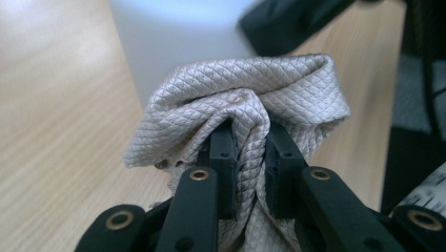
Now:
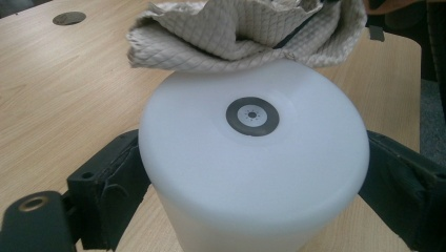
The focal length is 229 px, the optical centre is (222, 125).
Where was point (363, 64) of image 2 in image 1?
[347, 21]
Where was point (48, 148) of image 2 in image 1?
[23, 86]
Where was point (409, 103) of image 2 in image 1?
[387, 58]
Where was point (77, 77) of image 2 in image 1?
[50, 19]
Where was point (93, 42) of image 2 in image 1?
out of view
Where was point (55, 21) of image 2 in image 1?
out of view
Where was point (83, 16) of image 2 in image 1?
out of view
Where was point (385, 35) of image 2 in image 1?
out of view
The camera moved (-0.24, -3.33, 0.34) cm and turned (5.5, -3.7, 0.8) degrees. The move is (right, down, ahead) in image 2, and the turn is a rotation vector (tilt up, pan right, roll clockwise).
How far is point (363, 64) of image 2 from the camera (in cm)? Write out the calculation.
Same point in image 1: (347, 21)
Lens distortion: small
Without the rotation = (347, 21) rotated by (-5.5, 3.7, -0.8) degrees = (360, 41)
Shift in y = 41 − 64 = -23 px
Pixels from centre = 41 − 125 = -84 px
Depth = (focal length × move down − pixels from centre × move ahead) / shift = (229 × (-3.33) − (-84) × 0.34) / (-23) = (-762.57 − (-28.56)) / (-23) = -734.01 / (-23) = 31.9 cm
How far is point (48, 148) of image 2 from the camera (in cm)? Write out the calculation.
Same point in image 1: (23, 86)
Lens distortion: small
Without the rotation = (23, 86) rotated by (-5.5, 3.7, -0.8) degrees = (49, 112)
Shift in y = 112 − 148 = -36 px
Pixels from centre = 112 − 125 = -13 px
Depth = (focal length × move down − pixels from centre × move ahead) / shift = (229 × (-3.33) − (-13) × 0.34) / (-36) = (-762.57 − (-4.42)) / (-36) = -758.15 / (-36) = 21.1 cm
